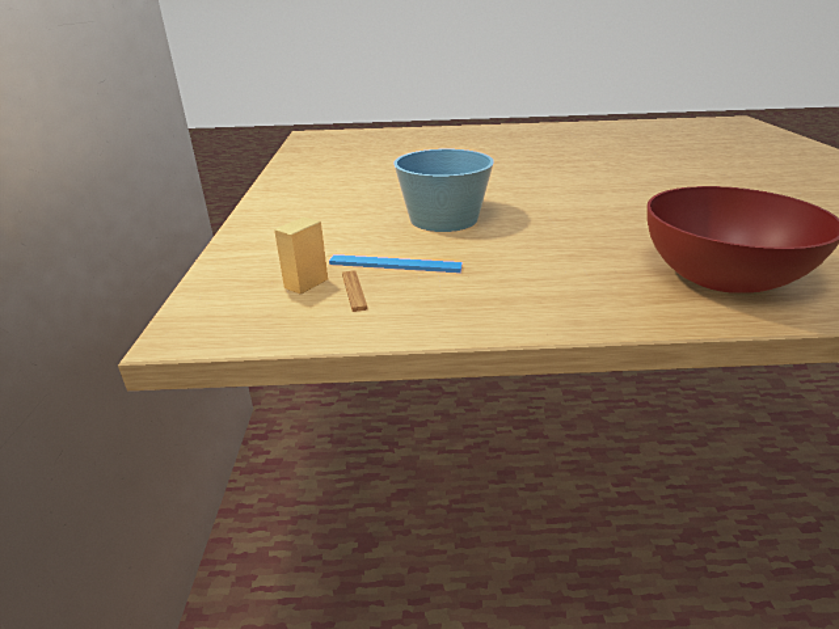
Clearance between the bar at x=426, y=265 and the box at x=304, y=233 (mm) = 27 mm
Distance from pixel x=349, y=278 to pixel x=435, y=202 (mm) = 155 mm
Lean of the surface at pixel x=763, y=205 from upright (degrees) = 13°
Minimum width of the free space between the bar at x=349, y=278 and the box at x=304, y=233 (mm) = 15 mm
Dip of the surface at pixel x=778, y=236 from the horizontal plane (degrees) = 58°
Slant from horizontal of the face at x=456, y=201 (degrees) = 76°
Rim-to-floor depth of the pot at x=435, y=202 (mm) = 67 mm
